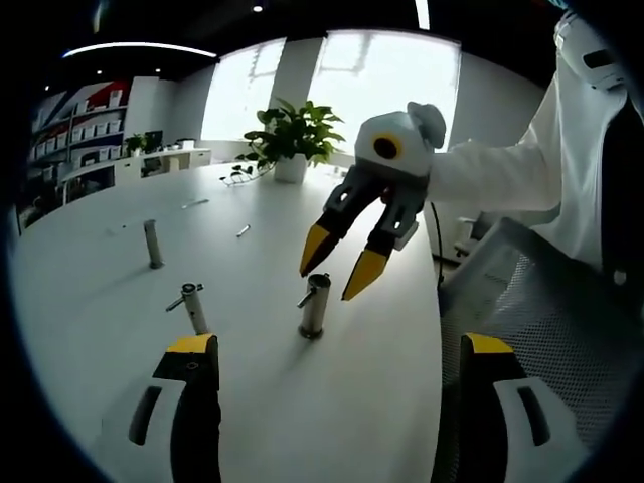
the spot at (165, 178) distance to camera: 658 millimeters
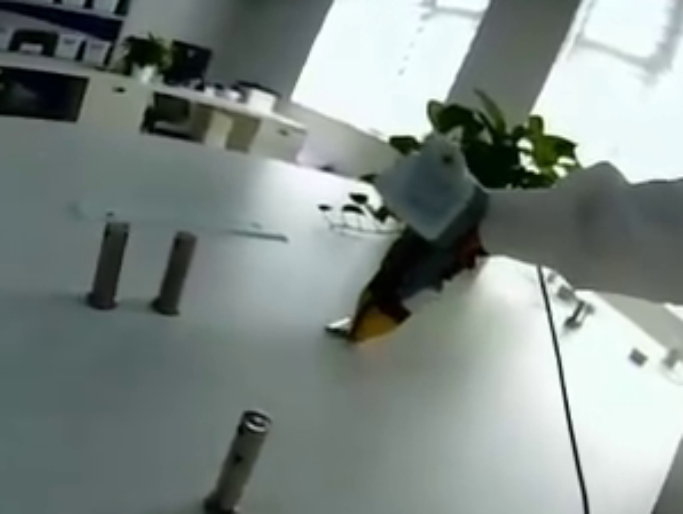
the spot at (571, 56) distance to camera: 2473 millimeters
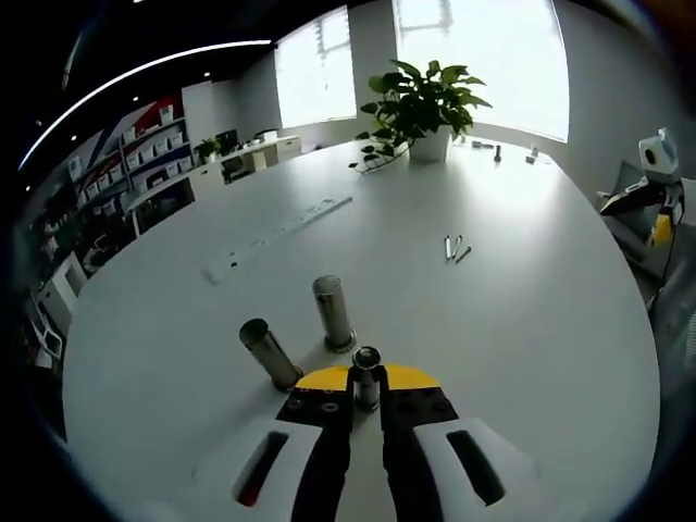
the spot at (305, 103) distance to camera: 2858 millimeters
